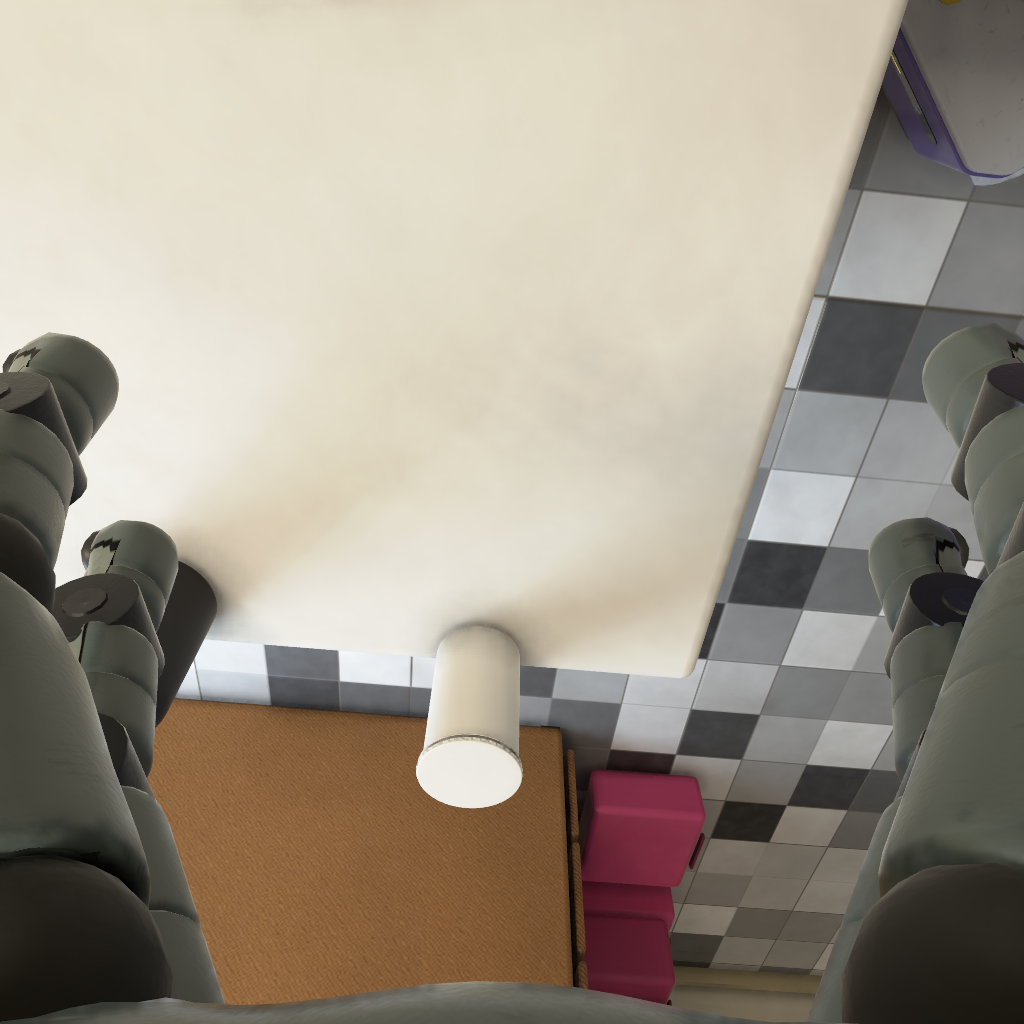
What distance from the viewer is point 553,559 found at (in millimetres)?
622

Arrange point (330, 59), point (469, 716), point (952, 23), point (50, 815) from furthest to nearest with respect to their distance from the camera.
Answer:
1. point (952, 23)
2. point (469, 716)
3. point (330, 59)
4. point (50, 815)

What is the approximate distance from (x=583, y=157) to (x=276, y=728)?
5.769 feet

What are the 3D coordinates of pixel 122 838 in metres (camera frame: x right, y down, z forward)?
(-0.026, 0.022, 0.052)

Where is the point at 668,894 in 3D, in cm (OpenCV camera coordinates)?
(45.3, 110.6, 220.8)

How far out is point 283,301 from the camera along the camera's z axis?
1.662 feet

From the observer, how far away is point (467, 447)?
566mm

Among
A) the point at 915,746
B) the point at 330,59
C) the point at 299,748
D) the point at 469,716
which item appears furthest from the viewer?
the point at 299,748

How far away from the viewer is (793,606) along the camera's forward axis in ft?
5.79

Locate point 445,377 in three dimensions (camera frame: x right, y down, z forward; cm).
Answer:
(-4.7, -9.4, 53.5)

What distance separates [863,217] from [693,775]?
147.9 centimetres

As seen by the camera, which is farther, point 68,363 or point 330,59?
point 330,59

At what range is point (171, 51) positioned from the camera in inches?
16.85

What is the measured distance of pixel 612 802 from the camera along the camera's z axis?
78.79 inches

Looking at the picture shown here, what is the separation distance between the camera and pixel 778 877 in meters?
2.38

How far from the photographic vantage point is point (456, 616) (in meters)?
0.66

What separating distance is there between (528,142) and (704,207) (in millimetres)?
114

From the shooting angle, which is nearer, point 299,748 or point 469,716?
point 469,716

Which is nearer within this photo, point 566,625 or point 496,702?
point 496,702

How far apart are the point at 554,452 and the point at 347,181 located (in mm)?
229

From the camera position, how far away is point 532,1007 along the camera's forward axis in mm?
36

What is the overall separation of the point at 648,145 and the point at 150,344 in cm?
35.2

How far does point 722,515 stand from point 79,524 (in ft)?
1.68
